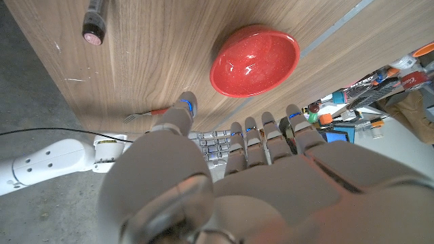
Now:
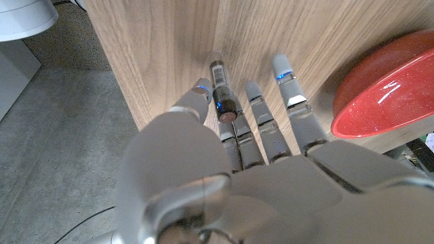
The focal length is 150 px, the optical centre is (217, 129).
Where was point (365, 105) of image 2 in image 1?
[242, 74]
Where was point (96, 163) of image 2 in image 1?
out of view
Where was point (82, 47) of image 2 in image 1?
out of view
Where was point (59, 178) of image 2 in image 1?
out of view
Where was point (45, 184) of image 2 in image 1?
out of view
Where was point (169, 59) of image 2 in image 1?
out of view
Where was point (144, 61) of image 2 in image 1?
out of view
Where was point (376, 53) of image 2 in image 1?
[234, 33]
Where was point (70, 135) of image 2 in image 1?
out of view
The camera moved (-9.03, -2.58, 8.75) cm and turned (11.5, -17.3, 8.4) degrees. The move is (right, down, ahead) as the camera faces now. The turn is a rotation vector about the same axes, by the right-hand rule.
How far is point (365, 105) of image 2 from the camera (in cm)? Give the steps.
In image 1: (242, 74)
Lens distortion: small, but non-square pixels can throw off triangulation
Depth ≈ 24.0 cm
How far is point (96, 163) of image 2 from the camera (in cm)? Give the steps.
In image 1: out of view, so can't triangulate
Depth ≈ 79.0 cm
